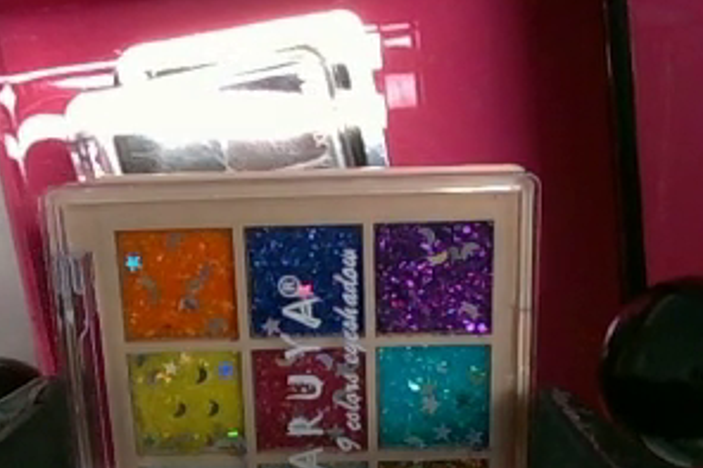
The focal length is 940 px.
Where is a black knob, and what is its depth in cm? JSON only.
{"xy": [701, 374], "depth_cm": 13.7}
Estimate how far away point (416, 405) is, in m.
0.143
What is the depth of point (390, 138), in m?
0.204
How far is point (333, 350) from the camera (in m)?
0.140
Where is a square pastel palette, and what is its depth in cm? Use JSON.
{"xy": [300, 343], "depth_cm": 14.0}
